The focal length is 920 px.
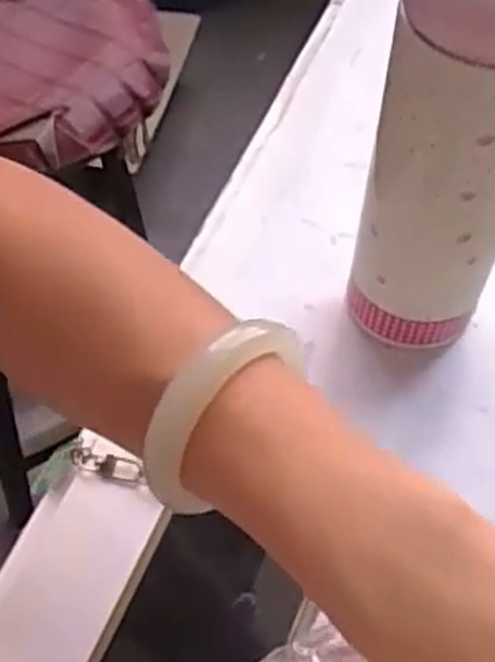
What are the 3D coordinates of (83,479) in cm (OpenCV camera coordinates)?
(-8.1, 7.3, 44.6)

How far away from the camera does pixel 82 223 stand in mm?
320

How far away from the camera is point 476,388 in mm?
493

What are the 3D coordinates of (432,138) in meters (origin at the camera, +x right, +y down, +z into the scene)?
(0.078, -0.080, 0.396)

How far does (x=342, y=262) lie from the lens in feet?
1.781

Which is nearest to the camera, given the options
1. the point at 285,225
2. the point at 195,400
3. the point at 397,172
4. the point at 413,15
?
the point at 195,400

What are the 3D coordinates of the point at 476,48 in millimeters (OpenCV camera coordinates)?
(86, -106, 358)

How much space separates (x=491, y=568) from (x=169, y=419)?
0.104 meters

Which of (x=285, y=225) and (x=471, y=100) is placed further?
(x=285, y=225)

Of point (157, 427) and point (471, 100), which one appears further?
point (471, 100)

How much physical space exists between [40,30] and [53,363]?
71.6cm

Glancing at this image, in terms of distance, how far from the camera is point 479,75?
0.365 m

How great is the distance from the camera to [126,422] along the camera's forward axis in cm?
29.2

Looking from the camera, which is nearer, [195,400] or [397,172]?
[195,400]

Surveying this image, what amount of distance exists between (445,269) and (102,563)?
0.214 m

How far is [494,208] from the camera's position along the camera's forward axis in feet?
1.344

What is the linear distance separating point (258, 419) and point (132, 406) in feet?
0.149

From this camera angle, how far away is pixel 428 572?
236mm

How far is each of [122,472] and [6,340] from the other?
148mm

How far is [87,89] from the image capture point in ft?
2.839

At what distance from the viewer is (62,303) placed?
0.969 feet

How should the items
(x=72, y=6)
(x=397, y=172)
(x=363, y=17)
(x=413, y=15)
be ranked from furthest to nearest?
1. (x=72, y=6)
2. (x=363, y=17)
3. (x=397, y=172)
4. (x=413, y=15)

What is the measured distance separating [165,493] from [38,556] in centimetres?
15.7
